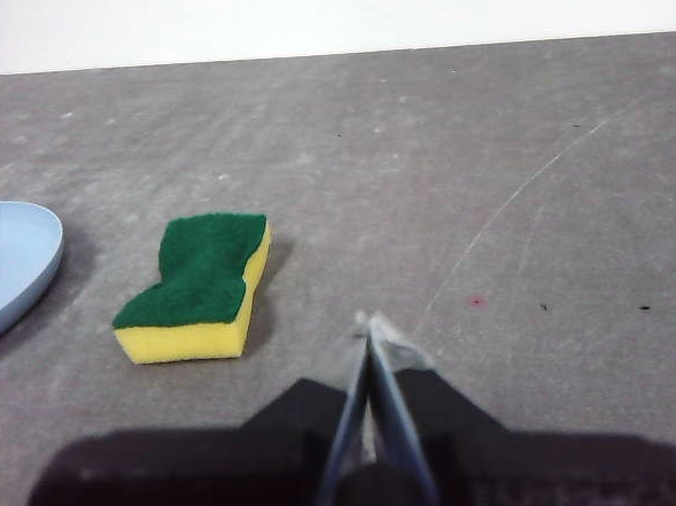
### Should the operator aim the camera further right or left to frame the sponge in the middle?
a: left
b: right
a

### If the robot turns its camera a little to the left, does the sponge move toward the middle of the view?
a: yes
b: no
a

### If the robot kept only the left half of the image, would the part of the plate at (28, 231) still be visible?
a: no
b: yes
b

